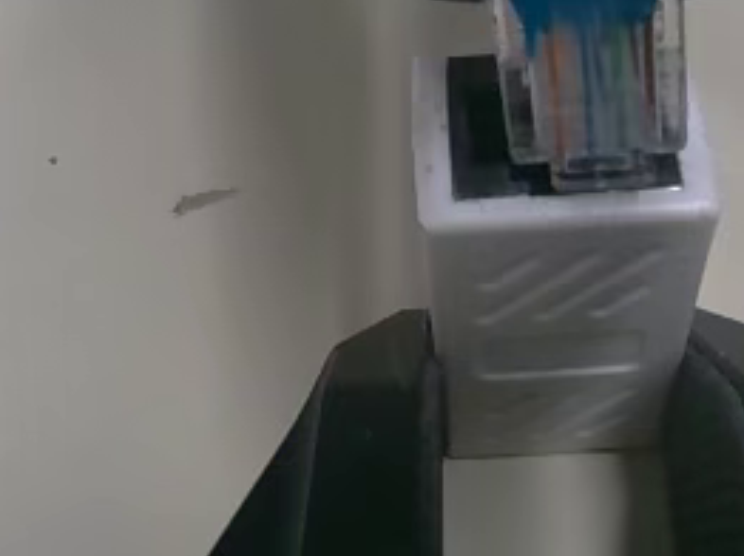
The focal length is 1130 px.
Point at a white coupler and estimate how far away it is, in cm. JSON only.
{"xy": [566, 304], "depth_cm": 8.2}
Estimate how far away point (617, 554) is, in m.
0.095
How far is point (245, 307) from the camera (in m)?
0.114
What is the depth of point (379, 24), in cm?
14.0
